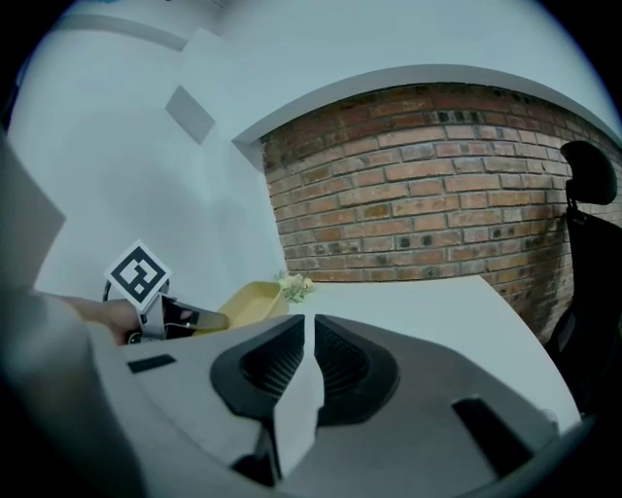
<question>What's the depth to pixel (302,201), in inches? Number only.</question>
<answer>22</answer>
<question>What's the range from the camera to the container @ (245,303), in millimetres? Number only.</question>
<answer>265</answer>
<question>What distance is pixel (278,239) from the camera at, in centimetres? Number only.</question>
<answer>66</answer>
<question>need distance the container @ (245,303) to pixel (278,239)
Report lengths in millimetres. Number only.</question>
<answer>424</answer>
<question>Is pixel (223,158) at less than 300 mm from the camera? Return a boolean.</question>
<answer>False</answer>
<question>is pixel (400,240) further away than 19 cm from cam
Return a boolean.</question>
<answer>True</answer>
